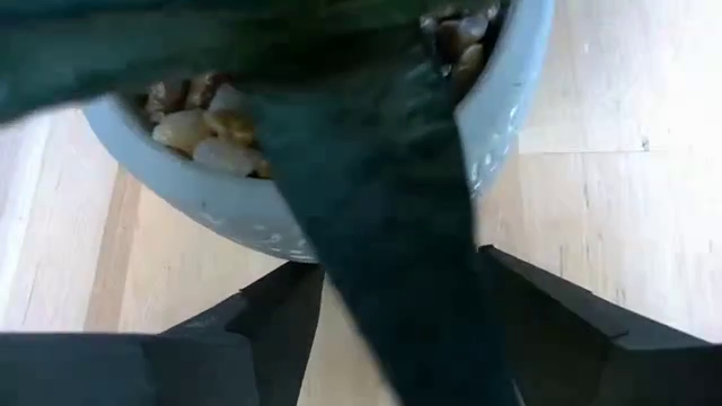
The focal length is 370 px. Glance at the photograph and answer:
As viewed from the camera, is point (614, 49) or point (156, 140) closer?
point (156, 140)

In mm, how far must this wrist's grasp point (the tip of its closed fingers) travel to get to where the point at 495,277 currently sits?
30

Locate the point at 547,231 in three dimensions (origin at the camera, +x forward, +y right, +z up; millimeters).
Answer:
(117, 59, -8)

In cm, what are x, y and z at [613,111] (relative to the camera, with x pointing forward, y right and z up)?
(12.3, 8.5, 3.2)

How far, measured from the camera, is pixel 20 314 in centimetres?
13.2

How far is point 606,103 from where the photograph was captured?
12.4cm

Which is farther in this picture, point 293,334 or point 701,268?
point 701,268

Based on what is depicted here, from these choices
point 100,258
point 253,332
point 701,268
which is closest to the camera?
point 253,332

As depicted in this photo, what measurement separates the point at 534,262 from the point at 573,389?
0.057 metres

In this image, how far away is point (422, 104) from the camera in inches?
2.59

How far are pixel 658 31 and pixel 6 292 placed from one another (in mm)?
255

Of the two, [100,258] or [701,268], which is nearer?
[701,268]

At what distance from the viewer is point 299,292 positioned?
7.9 cm

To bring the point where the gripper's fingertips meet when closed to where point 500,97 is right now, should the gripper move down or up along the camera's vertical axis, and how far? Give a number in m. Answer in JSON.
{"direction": "up", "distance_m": 0.040}

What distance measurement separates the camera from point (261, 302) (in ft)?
0.232

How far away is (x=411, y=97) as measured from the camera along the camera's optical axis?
2.58 inches

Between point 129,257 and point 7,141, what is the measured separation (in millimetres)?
80

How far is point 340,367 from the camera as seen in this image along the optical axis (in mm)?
115

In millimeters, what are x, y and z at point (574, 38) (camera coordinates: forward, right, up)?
(131, 76, 60)

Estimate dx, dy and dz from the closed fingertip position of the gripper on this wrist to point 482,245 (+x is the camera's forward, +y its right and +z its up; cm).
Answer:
(0.4, 2.7, 0.7)

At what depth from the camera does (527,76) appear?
7.3 centimetres

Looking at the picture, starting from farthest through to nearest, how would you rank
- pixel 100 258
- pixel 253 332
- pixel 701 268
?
pixel 100 258 → pixel 701 268 → pixel 253 332

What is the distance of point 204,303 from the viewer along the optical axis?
0.409 ft

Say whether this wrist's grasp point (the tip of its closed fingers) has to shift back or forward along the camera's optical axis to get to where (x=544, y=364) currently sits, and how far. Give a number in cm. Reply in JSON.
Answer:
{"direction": "back", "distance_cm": 3.9}

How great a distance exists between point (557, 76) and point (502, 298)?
0.287ft

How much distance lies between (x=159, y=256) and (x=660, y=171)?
0.173 metres
